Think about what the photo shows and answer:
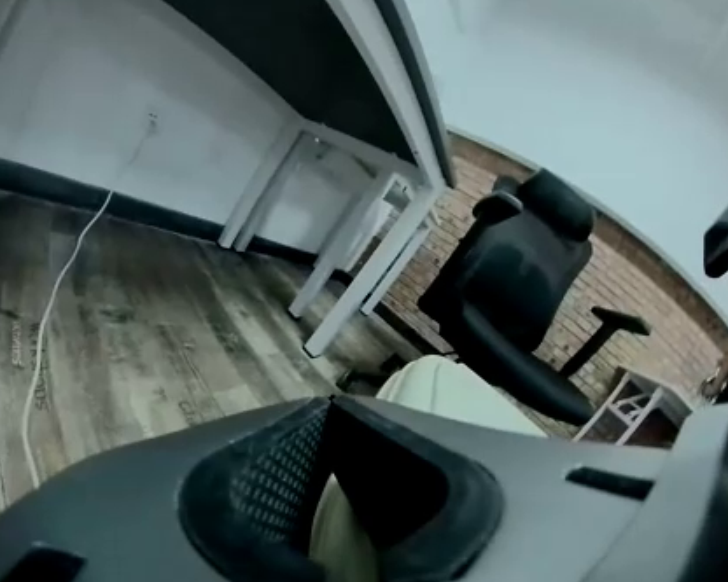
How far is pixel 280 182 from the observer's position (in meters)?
1.17

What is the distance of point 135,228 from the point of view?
2.492 ft

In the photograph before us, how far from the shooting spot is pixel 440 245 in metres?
1.82

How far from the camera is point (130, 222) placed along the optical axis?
760 mm

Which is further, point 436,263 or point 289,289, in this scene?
point 436,263

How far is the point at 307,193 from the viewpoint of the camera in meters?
1.42

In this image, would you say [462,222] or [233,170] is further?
[462,222]

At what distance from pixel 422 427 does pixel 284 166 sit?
1285 mm

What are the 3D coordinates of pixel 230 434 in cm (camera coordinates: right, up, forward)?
(-4.0, -4.5, 7.0)

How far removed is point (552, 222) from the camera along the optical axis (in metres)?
0.99

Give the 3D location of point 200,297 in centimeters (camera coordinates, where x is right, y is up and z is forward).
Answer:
(-51.4, -2.9, 74.2)

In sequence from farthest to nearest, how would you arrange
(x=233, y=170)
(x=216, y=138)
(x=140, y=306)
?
(x=233, y=170)
(x=216, y=138)
(x=140, y=306)

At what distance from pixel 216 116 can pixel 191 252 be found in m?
0.55

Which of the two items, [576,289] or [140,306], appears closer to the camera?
[140,306]

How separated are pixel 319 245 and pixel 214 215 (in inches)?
34.21

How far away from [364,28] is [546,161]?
1.73m

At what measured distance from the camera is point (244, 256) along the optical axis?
126.3cm

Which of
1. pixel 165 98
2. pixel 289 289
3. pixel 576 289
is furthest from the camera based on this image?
pixel 576 289

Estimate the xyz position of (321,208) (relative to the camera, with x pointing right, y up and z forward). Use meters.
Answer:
(-0.266, 0.522, 1.606)

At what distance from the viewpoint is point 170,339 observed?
0.53 metres

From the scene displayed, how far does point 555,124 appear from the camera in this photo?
4.560 ft

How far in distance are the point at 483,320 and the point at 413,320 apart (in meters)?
1.27

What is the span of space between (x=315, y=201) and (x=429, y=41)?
1.32m
